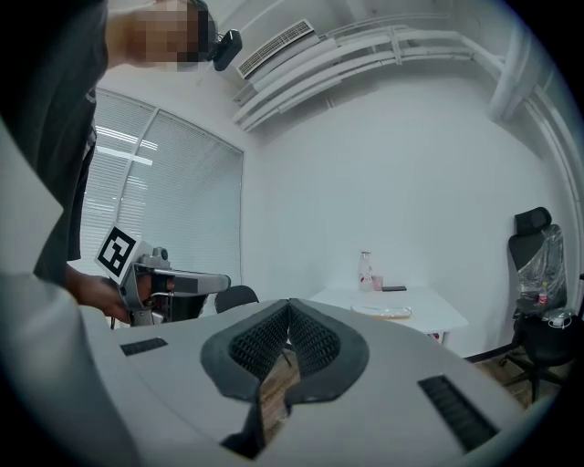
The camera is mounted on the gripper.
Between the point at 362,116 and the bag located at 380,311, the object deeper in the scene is the point at 362,116.
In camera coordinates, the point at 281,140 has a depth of 5.2 feet.
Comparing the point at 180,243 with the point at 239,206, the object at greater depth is the point at 239,206.
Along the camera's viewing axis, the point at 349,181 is 3.6 feet out.
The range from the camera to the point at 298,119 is 4.9 feet.
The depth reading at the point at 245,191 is 5.0 feet.
